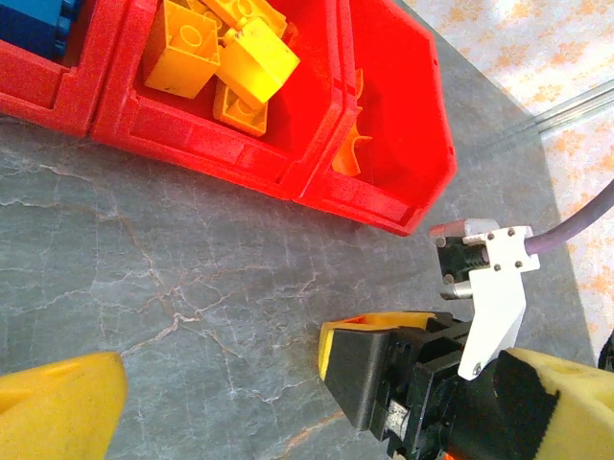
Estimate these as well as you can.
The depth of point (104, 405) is 0.09 m.
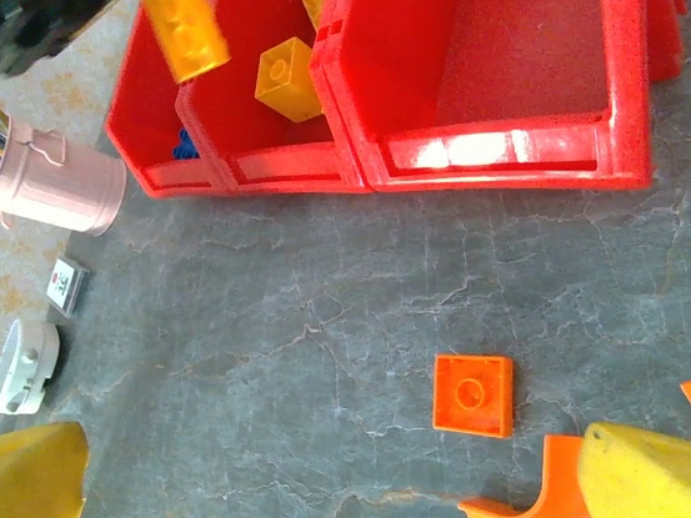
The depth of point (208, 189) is 0.34 m.
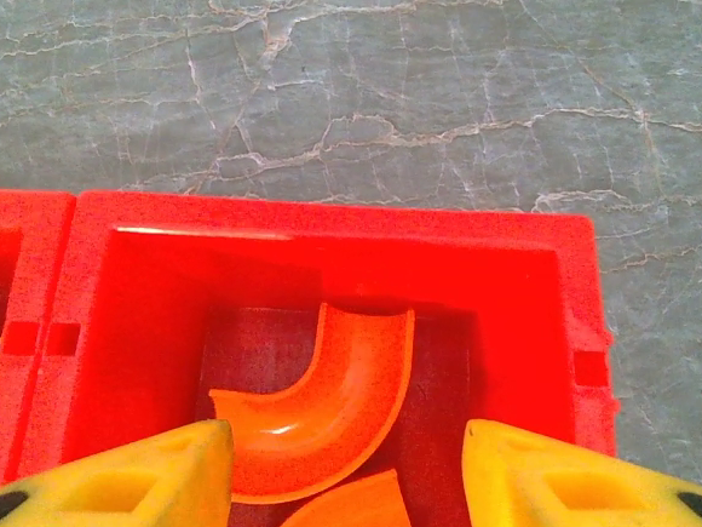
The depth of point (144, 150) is 0.20 m.
